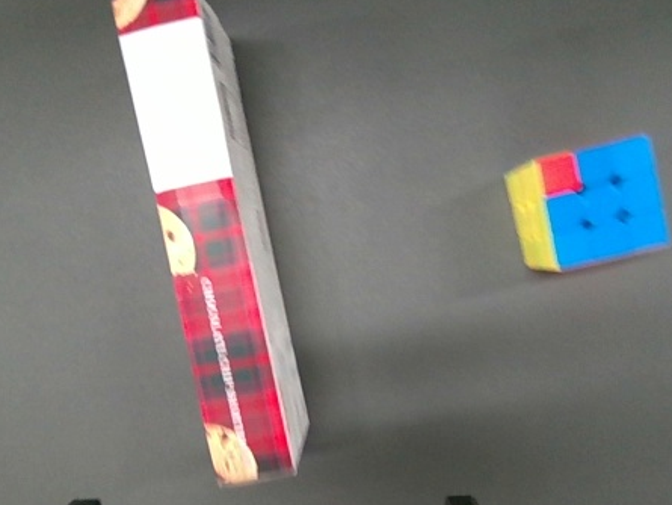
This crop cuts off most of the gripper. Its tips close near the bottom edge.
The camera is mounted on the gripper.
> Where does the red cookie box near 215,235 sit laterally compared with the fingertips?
left 3.3 centimeters
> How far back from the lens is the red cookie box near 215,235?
27.7 centimeters
